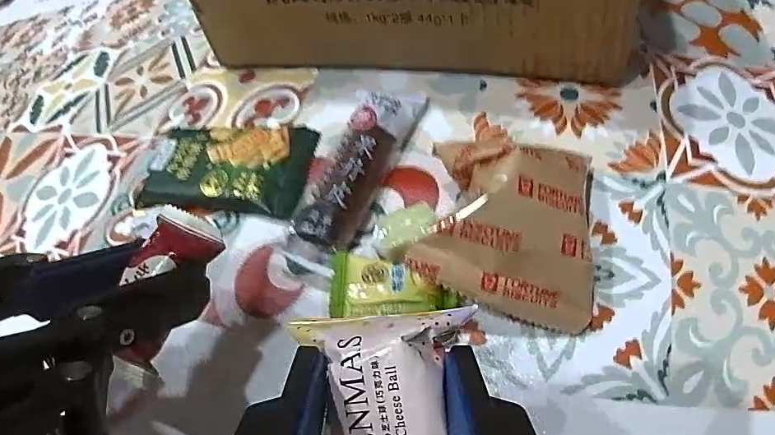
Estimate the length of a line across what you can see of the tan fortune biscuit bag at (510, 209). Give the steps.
Physical size ≈ 5.7 cm
Opposite edges: (483, 307), (528, 145)
Size in pixels = √((528 − 483)² + (307 − 145)²) = 168 px
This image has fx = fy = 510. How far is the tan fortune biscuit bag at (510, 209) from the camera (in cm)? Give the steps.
Distance = focal length × physical size / size in pixels = 510 × 5.7 / 168 = 17.3 cm
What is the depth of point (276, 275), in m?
0.206
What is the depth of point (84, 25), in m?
0.405
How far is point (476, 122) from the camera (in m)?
0.234
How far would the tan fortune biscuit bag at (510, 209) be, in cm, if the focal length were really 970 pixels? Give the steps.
Distance = focal length × physical size / size in pixels = 970 × 5.7 / 168 = 32.9 cm
